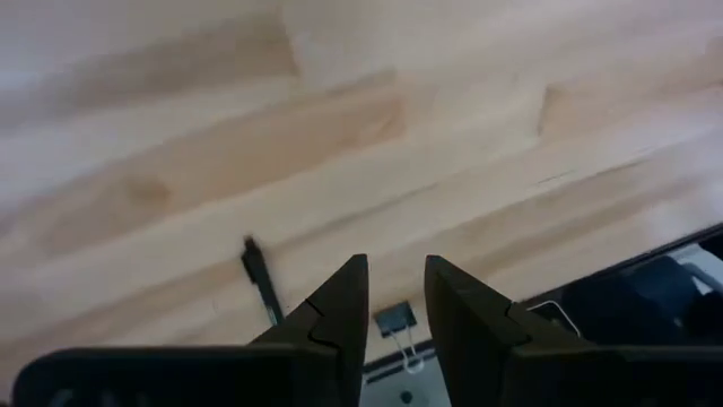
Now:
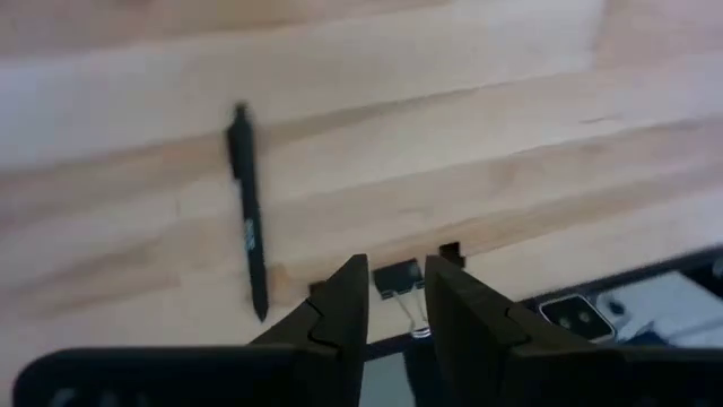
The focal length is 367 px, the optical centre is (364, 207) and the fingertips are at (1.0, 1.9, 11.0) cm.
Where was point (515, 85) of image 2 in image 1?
[472, 172]
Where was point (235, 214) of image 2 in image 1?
[259, 303]
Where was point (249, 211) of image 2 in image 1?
[268, 302]
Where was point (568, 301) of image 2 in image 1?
[543, 308]
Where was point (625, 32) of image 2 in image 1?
[565, 114]
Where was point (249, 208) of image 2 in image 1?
[268, 300]
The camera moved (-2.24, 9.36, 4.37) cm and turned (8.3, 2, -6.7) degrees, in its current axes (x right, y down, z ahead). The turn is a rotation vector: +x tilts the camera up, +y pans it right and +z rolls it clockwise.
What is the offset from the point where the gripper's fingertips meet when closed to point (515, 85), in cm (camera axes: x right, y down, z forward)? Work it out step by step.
Match in image 1: (472, 172)
Lens distortion: small
Without the rotation = (472, 172) rotated by (-8.3, -2, 6.7) degrees = (458, 237)
Shift in y = 237 − 85 = 152 px
Pixels from centre = 237 − 207 = 30 px
Depth = (focal length × move down − pixels from centre × move ahead) ÷ shift = (367 × 9.36 − 30 × 4.37) ÷ 152 = (3435.12 − 131.1) ÷ 152 = 3304.02 ÷ 152 = 21.7 cm
Right of the camera = (x − centre x) × depth ÷ focal length = (515 − 364) × 21.7 ÷ 367 = 8.9 cm
Down from the camera = (y − centre y) × depth ÷ focal length = (85 − 207) × 21.7 ÷ 367 = -7.2 cm
From the fingertips = (right, down, depth) − fingertips = (8.9, -7.2, 21.7) − (1.0, 1.9, 11.0) = (7.9, -9.1, 10.7) cm
Would the fingertips close on that exact spot? no
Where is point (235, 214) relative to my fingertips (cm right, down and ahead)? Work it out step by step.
Match in image 1: (259, 303)
Lens distortion: small
Without the rotation = (259, 303) rotated by (-8.3, -2, 6.7) degrees = (225, 349)
Shift in y = 349 − 214 = 135 px
Pixels from centre = 349 − 207 = 142 px
Depth = (focal length × move down − pixels from centre × move ahead) ÷ shift = (367 × 9.36 − 142 × 4.37) ÷ 135 = (3435.12 − 620.54) ÷ 135 = 2814.58 ÷ 135 = 20.8 cm
Right of the camera = (x − centre x) × depth ÷ focal length = (235 − 364) × 20.8 ÷ 367 = -7.3 cm
Down from the camera = (y − centre y) × depth ÷ focal length = (214 − 207) × 20.8 ÷ 367 = 0.4 cm
From the fingertips = (right, down, depth) − fingertips = (-7.3, 0.4, 20.8) − (1.0, 1.9, 11.0) = (-8.3, -1.5, 9.8) cm
Would the fingertips close on that exact spot? no
